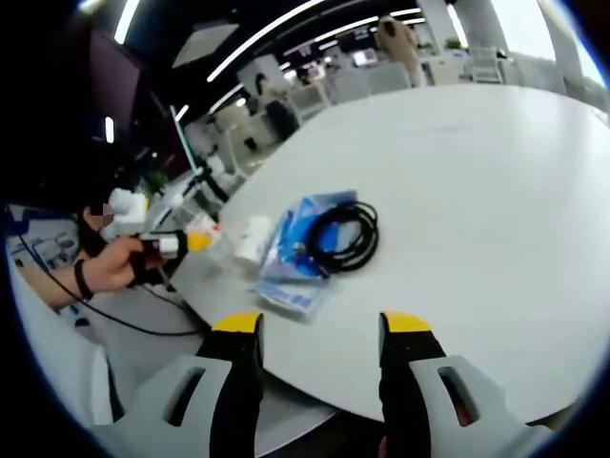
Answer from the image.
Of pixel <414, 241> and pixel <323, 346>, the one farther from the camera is pixel <414, 241>.
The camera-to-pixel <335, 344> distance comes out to 0.19 m.
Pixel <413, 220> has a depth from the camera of 0.26 m.
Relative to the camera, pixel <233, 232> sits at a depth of 0.47 m.
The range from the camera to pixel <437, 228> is 0.23 m.
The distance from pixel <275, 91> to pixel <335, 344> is 3.98 m.
